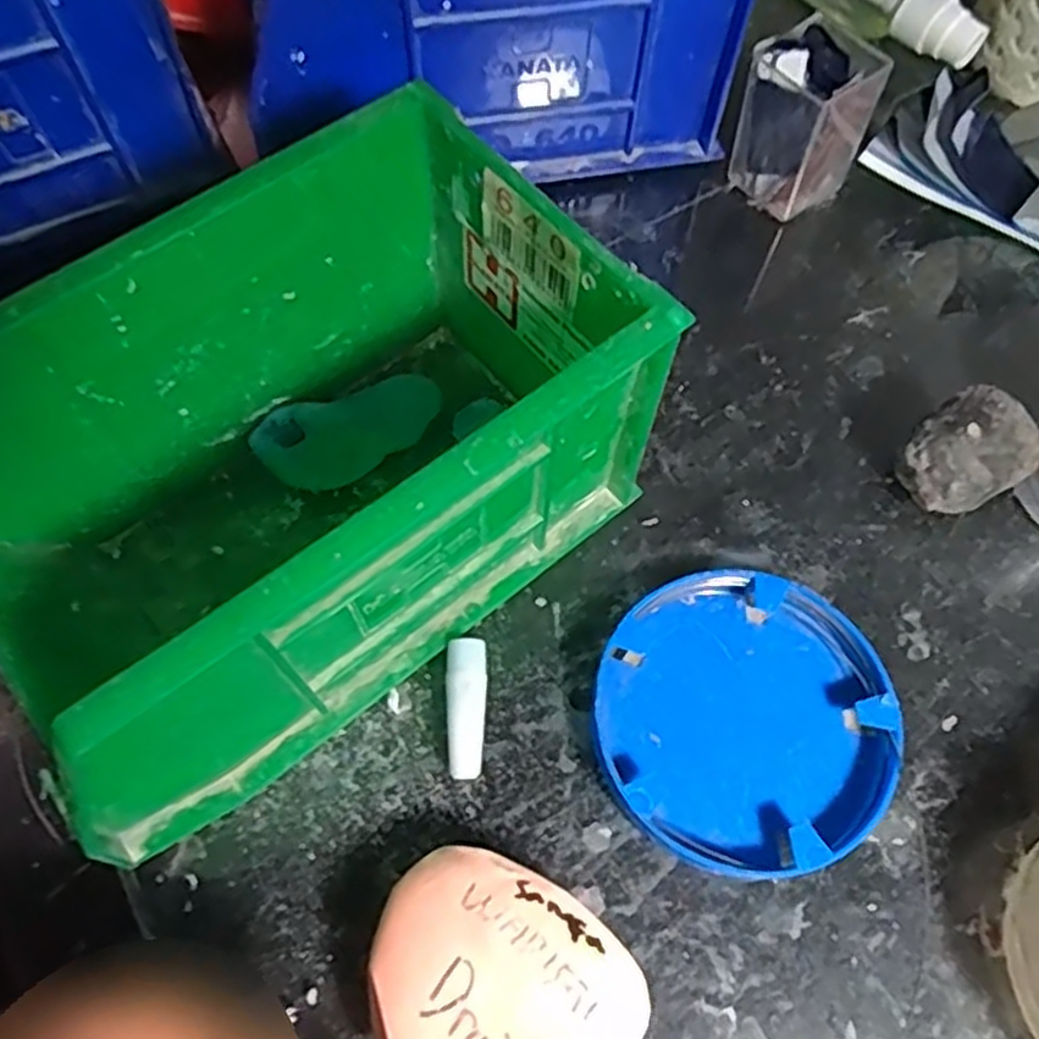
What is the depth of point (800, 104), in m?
0.276
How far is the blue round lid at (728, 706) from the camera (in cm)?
22.8
